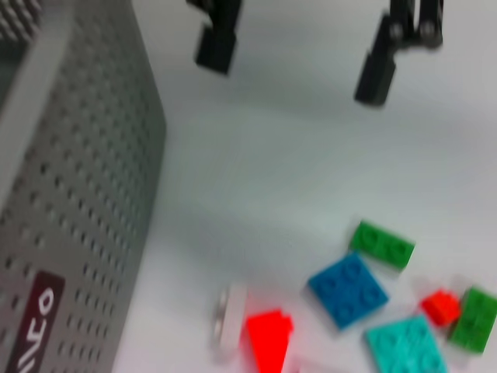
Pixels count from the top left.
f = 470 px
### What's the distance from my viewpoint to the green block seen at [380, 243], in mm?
Close to 257 millimetres.

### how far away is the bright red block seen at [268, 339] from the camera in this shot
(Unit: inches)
Roughly 9.2 inches.

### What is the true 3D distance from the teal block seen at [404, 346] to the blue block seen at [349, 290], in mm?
My estimate is 37 millimetres.

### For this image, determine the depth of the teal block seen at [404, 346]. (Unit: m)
Depth: 0.235 metres.

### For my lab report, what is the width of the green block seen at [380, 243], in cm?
Looks like 1.7 centimetres.

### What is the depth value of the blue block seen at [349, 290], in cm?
24.7 centimetres, roughly.

